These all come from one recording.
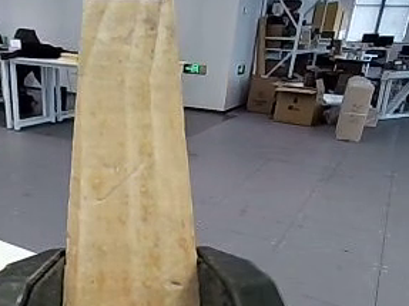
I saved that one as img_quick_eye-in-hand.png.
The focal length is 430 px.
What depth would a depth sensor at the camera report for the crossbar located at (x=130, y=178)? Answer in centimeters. 10.3 centimetres
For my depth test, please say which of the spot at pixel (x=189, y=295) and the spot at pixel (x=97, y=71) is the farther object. the spot at pixel (x=97, y=71)
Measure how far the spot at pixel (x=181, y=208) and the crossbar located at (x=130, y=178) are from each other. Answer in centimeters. 1.4 centimetres
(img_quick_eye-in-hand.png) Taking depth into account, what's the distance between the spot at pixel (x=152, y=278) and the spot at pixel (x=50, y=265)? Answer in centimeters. 2.1 centimetres
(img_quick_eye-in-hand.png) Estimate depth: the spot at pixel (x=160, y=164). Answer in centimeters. 10.7 centimetres
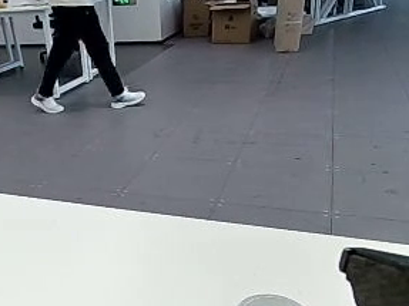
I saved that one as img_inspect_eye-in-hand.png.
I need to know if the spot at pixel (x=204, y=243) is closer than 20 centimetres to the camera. nope
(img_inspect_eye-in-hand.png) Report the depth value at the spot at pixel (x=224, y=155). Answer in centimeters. 244.0 centimetres
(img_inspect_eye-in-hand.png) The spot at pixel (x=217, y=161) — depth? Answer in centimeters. 238.2 centimetres
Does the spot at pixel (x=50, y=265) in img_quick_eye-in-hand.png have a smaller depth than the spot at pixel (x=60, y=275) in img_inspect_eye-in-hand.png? yep
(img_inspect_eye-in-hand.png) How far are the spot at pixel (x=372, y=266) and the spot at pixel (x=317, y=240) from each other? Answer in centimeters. 35.9 centimetres
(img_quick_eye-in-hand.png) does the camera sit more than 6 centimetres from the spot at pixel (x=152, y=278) yep
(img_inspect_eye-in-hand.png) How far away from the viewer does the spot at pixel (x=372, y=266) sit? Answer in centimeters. 8.8 centimetres
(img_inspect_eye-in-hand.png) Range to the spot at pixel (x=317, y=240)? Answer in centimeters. 43.4 centimetres
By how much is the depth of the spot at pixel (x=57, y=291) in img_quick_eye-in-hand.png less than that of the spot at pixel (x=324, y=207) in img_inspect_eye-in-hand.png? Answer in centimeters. 184.1 centimetres
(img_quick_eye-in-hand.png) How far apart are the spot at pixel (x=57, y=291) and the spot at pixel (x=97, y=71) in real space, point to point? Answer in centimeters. 6.8 centimetres
